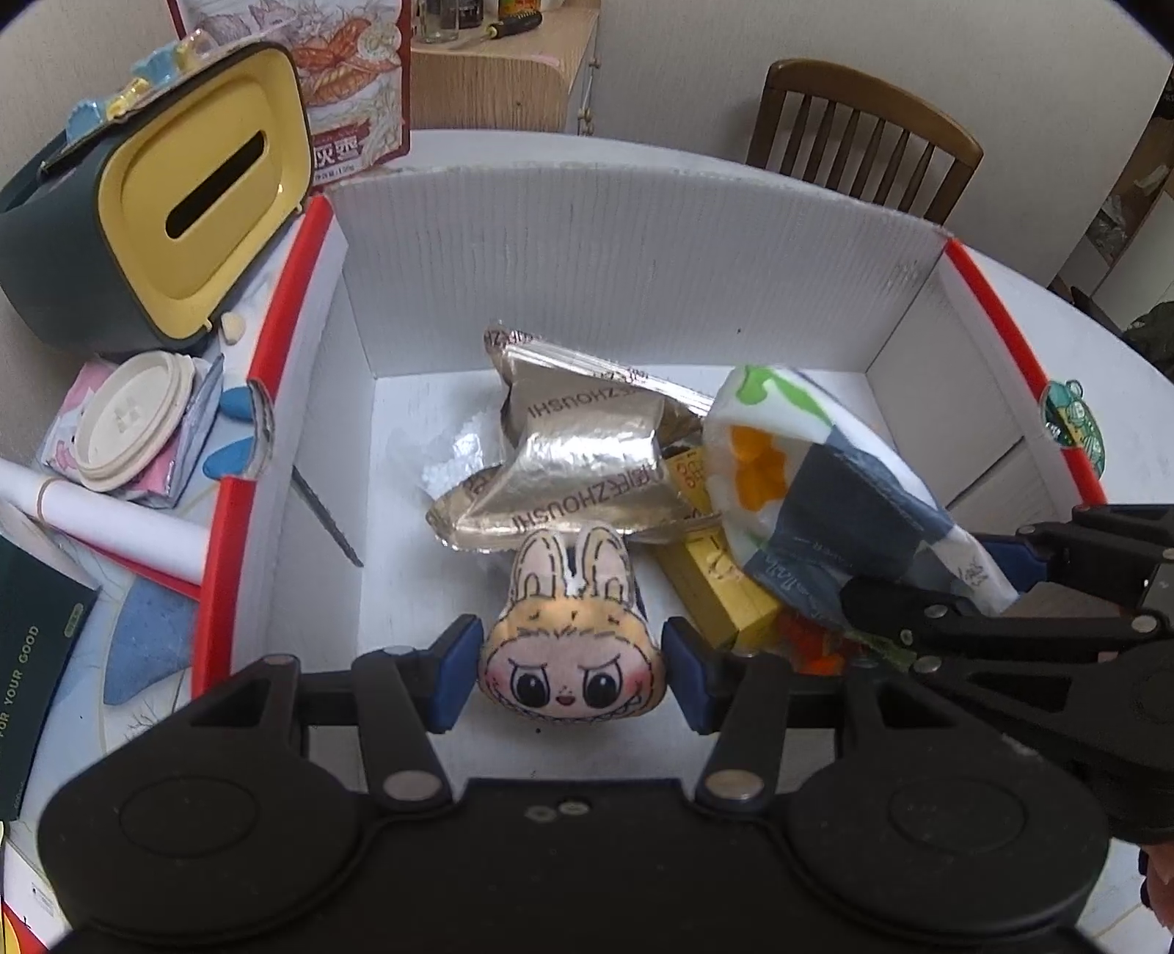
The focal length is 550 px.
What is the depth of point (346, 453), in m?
0.192
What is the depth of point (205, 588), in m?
0.092
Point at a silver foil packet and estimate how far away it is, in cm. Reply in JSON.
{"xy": [588, 425], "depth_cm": 17.0}
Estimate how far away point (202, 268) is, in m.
0.227
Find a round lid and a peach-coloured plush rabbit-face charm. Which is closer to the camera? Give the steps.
Round lid: pixel (132, 415), depth ≈ 20.3 cm
Peach-coloured plush rabbit-face charm: pixel (569, 650), depth ≈ 13.2 cm
Depths: 13.2 < 20.3
Answer: peach-coloured plush rabbit-face charm
